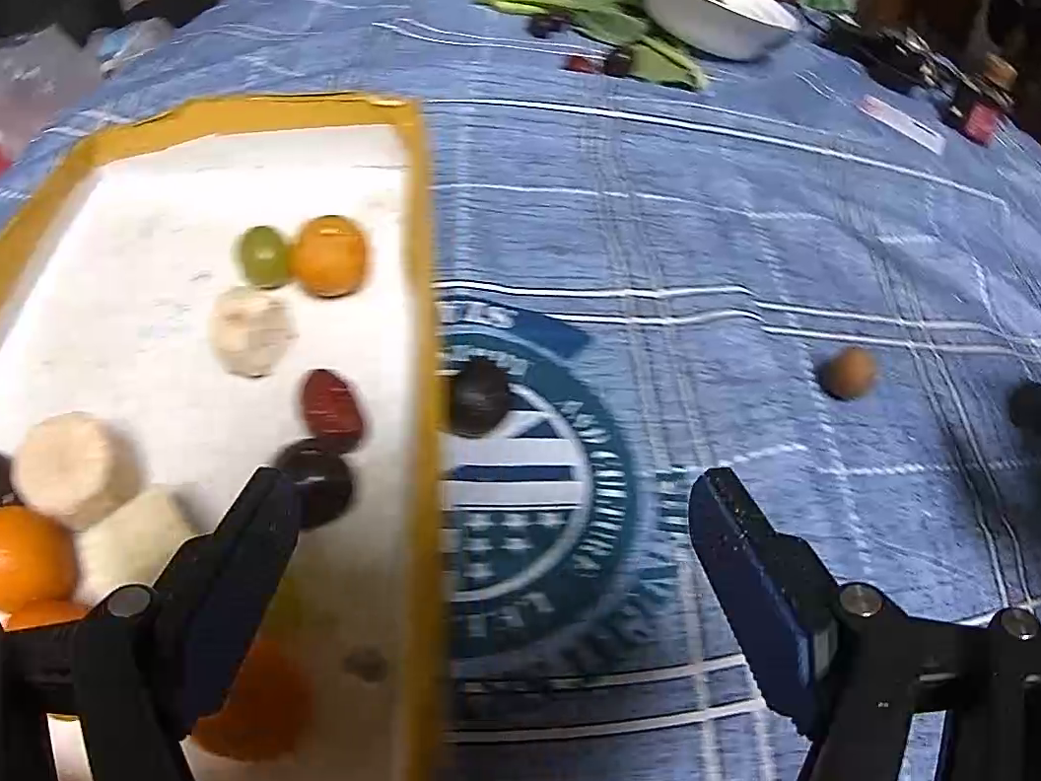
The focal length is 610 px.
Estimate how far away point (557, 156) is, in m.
0.32
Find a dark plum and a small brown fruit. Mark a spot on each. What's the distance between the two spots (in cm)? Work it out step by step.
Dark plum: pixel (476, 398), depth ≈ 19.3 cm
Small brown fruit: pixel (850, 372), depth ≈ 21.2 cm
Offset across the image ≈ 14.8 cm
Depth offset = 21.2 - 19.3 = 1.9 cm
Total distance = √(offset across the image² + depth offset²) = √(14.8² + 1.9²) = 14.9 cm
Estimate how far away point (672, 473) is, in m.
0.19
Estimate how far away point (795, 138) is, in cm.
36.3
